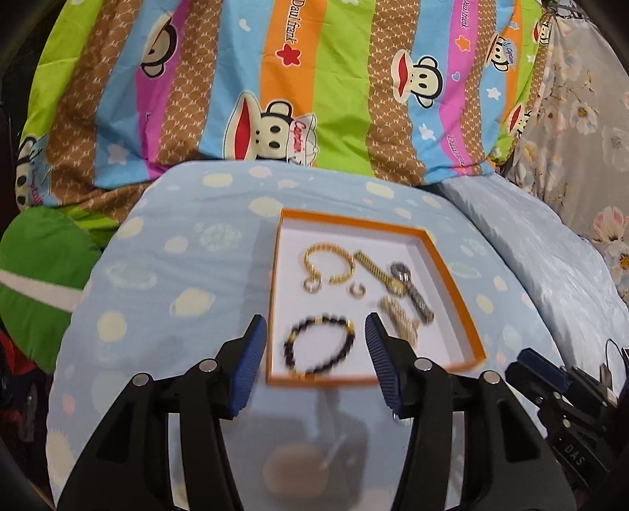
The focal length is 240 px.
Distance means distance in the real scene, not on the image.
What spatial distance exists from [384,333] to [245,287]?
166 millimetres

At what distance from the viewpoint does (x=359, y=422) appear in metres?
0.16

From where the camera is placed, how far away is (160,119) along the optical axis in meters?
0.41

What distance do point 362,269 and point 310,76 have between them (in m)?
0.48

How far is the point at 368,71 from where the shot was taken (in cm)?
49.5

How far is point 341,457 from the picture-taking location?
0.436 feet

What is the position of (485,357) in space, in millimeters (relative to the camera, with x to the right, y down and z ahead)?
(170, 102, 180)

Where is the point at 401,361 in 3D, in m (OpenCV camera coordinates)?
(0.032, 0.039, 0.079)

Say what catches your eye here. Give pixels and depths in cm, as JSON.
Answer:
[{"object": "orange-rimmed tray", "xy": [448, 283], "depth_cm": 26.3}, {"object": "blue spotted bedsheet", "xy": [165, 275], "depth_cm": 21.8}]

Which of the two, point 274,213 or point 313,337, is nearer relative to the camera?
point 313,337

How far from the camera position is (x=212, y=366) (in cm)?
7.4

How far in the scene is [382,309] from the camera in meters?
0.24

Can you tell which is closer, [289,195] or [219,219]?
[219,219]

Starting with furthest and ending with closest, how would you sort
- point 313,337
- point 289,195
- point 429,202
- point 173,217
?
1. point 429,202
2. point 289,195
3. point 173,217
4. point 313,337

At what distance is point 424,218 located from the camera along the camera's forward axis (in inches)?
16.90

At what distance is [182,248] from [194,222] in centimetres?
5.1

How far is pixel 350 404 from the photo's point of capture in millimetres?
167

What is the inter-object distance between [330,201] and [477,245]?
309 mm
